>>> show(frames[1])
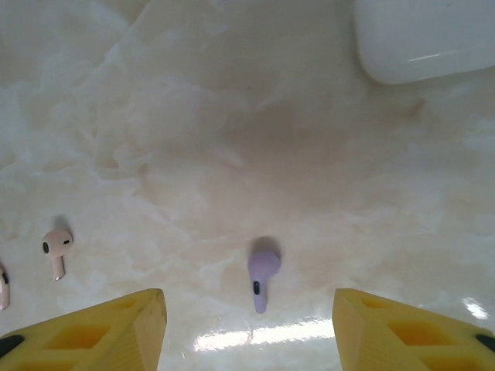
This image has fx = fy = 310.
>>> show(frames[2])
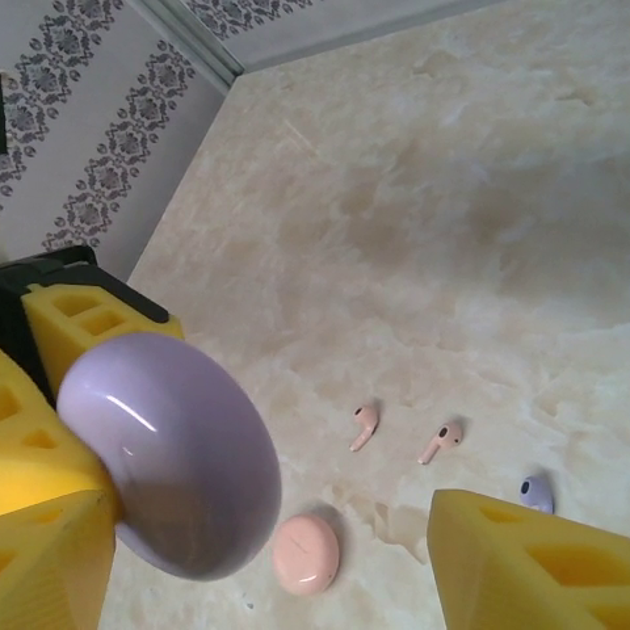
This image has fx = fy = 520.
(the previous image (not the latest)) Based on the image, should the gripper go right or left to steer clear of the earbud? right
